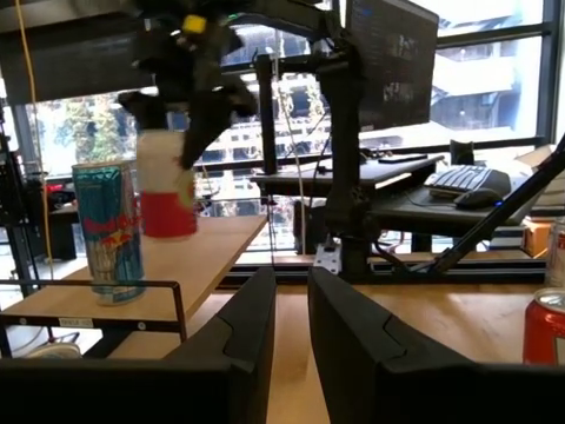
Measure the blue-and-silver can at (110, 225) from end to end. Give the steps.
Physical size ≈ 13.3 cm
Edges: (103, 162), (119, 303)
Size in pixels = sqrt((119 - 103)^2 + (303 - 162)^2) = 142 px
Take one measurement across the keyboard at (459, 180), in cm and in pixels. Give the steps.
Physical size ≈ 23.6 cm
Edges: (426, 180), (510, 180)
Size in pixels = 510 - 426 = 84 px
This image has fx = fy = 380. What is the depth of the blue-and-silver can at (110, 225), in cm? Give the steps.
Distance = focal length * physical size / size in pixels = 380 * 13.3 / 142 = 35.6 cm
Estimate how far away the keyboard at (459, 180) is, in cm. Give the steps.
Distance = focal length * physical size / size in pixels = 380 * 23.6 / 84 = 106.8 cm
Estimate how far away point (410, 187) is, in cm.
120.2
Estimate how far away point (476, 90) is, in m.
3.056
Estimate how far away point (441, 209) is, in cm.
93.6
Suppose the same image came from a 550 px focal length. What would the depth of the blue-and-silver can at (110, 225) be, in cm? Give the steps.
Distance = focal length * physical size / size in pixels = 550 * 13.3 / 142 = 51.5 cm
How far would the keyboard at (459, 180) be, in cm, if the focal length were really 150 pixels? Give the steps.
Distance = focal length * physical size / size in pixels = 150 * 23.6 / 84 = 42.1 cm
